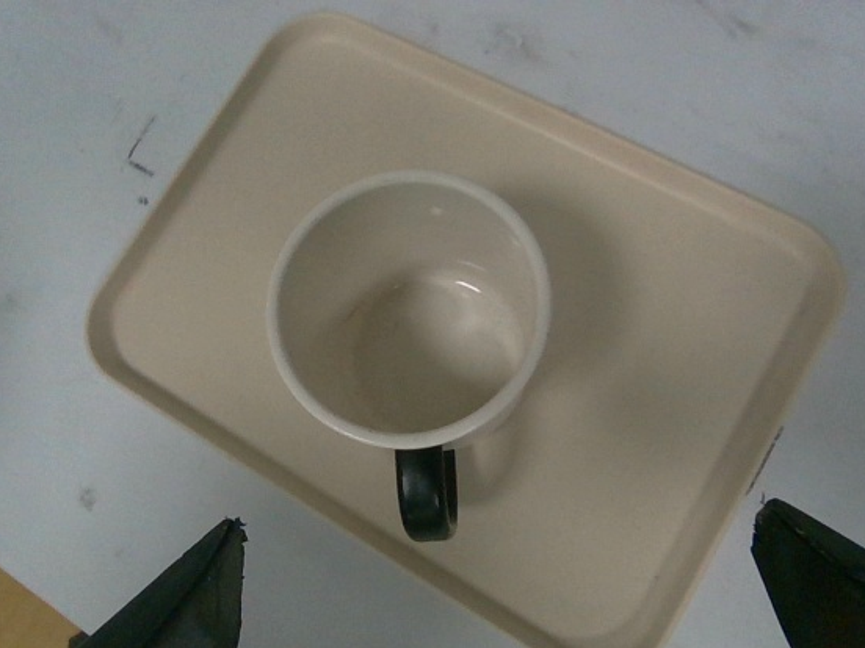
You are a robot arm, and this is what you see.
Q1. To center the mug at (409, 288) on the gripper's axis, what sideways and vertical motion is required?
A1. Go 1.5 centimeters left and 4.3 centimeters down.

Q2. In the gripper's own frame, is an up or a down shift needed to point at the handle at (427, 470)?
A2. It's down.

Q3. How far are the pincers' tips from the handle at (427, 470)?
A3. 11.2 centimeters in a straight line.

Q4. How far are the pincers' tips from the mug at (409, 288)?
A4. 21.5 centimeters in a straight line.

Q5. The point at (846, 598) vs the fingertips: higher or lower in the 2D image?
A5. The point at (846, 598) is lower in the 2D image.

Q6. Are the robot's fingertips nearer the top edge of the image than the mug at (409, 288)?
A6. No.

